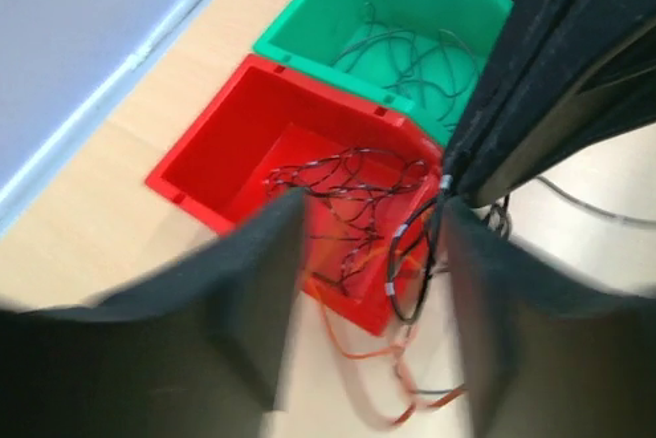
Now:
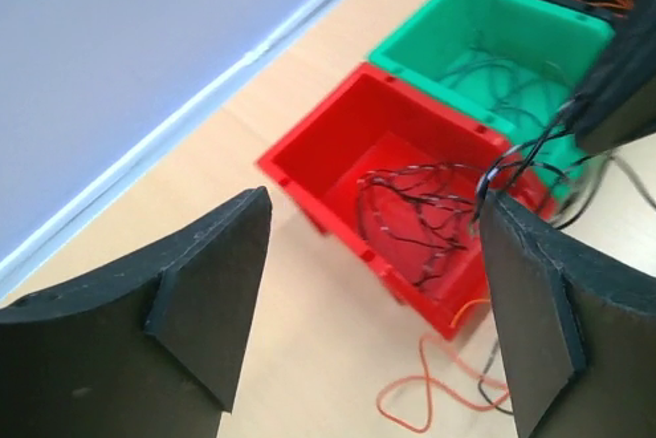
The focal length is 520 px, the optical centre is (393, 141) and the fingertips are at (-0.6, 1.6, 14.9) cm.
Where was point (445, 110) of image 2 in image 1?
[342, 96]
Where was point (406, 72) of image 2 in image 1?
[295, 59]
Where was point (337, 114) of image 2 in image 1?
[227, 115]
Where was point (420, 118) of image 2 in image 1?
[319, 106]
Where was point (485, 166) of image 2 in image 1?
[393, 148]
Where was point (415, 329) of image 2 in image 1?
[340, 332]
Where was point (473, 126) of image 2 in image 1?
[373, 109]
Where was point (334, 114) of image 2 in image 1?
[224, 116]
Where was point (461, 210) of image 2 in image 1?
[374, 198]
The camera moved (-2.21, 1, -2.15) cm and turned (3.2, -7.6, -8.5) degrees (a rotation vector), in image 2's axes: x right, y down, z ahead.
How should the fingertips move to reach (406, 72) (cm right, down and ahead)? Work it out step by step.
Same point in image 1: (295, 59)
Lens distortion: small
Corrected for the turn = (295, 59) rotated by (-3.2, 7.6, 8.5) degrees = (376, 81)
Shift in x = 376 - 406 = -30 px
Pixels from centre = 376 - 393 = -17 px
Depth = (focal length * move right - pixels from centre * move ahead) / shift = (520 * (-2.21) - (-17) * (-2.15)) / (-30) = (-1149.2 - 36.55) / (-30) = -1185.75 / (-30) = 39.5 cm
Right of the camera = (x - centre x) * depth / focal length = (406 - 393) * 39.5 / 520 = 1.0 cm
Down from the camera = (y - centre y) * depth / focal length = (72 - 141) * 39.5 / 520 = -5.2 cm
From the fingertips = (right, down, depth) - fingertips = (1.0, -5.2, 39.5) - (-0.6, 1.6, 14.9) = (1.6, -6.8, 24.6) cm
Is that point where the fingertips would close? no
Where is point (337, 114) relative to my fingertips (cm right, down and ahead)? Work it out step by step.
Same point in image 1: (227, 115)
Lens distortion: small
Corrected for the turn = (227, 115) rotated by (-3.2, 7.6, 8.5) degrees = (304, 126)
Shift in x = 304 - 337 = -33 px
Pixels from centre = 304 - 393 = -89 px
Depth = (focal length * move right - pixels from centre * move ahead) / shift = (520 * (-2.21) - (-89) * (-2.15)) / (-33) = (-1149.2 - 191.35) / (-33) = -1340.55 / (-33) = 40.6 cm
Right of the camera = (x - centre x) * depth / focal length = (337 - 393) * 40.6 / 520 = -4.4 cm
Down from the camera = (y - centre y) * depth / focal length = (114 - 141) * 40.6 / 520 = -2.1 cm
From the fingertips = (right, down, depth) - fingertips = (-4.4, -2.1, 40.6) - (-0.6, 1.6, 14.9) = (-3.8, -3.7, 25.7) cm
Is that point where the fingertips would close? no
